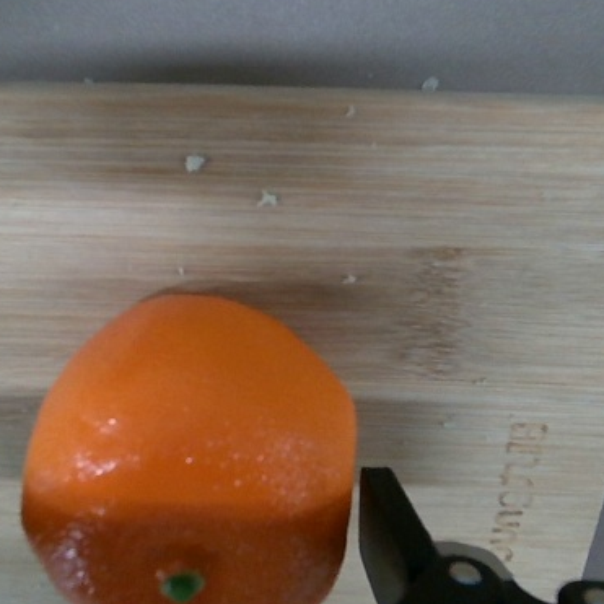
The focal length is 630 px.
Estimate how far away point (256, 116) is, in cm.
14.4
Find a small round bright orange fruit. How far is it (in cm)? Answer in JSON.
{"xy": [189, 456], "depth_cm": 11.7}
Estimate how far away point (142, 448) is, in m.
0.117
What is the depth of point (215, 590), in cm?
12.0
